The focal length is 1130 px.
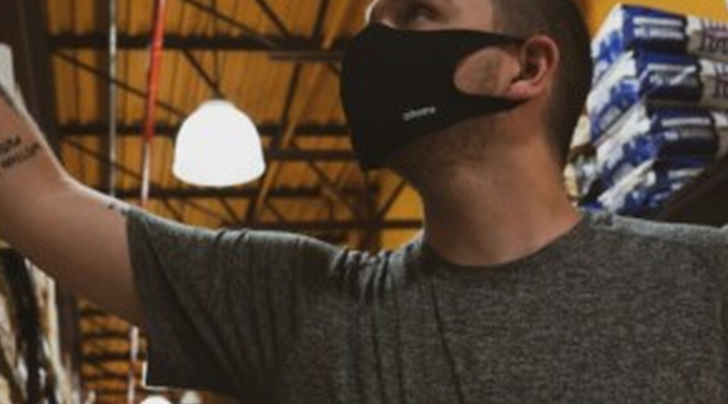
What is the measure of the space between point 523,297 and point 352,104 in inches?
14.6

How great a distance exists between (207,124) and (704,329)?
5430 millimetres

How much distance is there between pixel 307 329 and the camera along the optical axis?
1441mm

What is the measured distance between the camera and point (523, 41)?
1.56 metres

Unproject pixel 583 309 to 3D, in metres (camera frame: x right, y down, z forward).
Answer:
(0.26, 0.13, 1.36)

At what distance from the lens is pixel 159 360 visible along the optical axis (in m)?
1.47

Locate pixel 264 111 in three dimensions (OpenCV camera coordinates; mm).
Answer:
(-1084, -983, 12373)

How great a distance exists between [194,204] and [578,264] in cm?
1359

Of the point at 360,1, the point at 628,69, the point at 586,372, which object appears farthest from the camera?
the point at 360,1

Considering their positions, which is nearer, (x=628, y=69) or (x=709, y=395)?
(x=709, y=395)

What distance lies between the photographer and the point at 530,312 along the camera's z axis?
1365 millimetres

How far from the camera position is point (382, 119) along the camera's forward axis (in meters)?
1.52

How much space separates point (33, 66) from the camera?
26.0 ft

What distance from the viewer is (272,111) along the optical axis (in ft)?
40.6

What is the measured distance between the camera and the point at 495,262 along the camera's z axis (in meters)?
1.46

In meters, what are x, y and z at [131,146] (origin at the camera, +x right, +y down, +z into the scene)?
(-2.73, -0.65, 13.25)

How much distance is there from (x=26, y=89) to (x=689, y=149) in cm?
510

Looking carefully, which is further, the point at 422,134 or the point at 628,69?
the point at 628,69

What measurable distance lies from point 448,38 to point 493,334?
422mm

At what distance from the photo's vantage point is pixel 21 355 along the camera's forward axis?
6089 mm

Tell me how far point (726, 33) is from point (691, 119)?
0.58 m

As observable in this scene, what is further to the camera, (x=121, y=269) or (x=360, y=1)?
(x=360, y=1)

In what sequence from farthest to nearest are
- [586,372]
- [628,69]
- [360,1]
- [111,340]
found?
1. [111,340]
2. [360,1]
3. [628,69]
4. [586,372]
